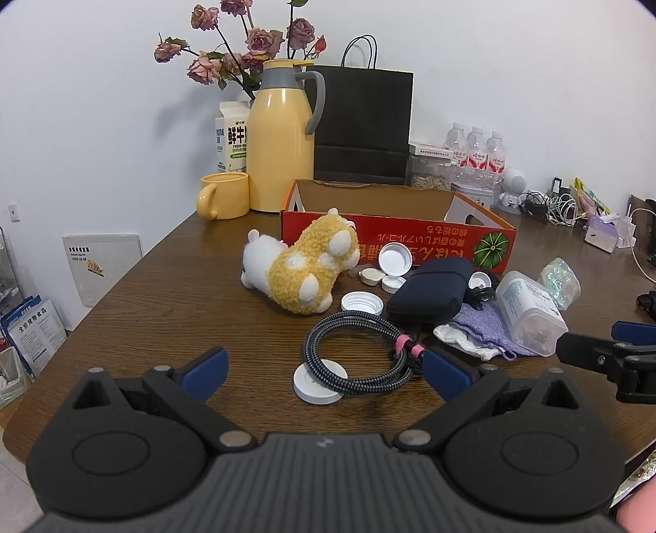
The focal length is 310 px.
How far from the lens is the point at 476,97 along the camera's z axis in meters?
0.692

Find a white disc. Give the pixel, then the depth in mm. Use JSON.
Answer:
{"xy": [315, 386], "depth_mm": 214}

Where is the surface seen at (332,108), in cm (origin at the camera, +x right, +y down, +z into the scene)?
(1.3, -38.5, 64.1)

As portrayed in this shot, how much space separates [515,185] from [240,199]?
0.747 metres

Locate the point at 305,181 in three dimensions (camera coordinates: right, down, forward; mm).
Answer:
(-42, -176, 567)

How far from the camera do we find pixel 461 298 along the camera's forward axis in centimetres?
27.2

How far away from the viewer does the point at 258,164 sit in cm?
56.0

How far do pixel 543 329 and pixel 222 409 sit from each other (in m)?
0.287

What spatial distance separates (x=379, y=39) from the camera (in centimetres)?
63.1

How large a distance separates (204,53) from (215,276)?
0.479m

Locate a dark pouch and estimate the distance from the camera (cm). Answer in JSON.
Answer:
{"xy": [431, 291], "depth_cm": 28.5}

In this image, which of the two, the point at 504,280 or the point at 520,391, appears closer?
the point at 520,391

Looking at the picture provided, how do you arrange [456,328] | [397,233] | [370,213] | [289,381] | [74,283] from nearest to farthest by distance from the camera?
[289,381], [456,328], [397,233], [370,213], [74,283]

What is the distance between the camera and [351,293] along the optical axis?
0.316 metres

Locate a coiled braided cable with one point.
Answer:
[356, 348]

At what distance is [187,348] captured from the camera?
0.823 ft

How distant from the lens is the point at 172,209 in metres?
0.857

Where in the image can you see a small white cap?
[479,281]

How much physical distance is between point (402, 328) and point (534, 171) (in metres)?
0.860

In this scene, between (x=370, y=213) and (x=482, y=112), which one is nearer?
(x=370, y=213)

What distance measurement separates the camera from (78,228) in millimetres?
872
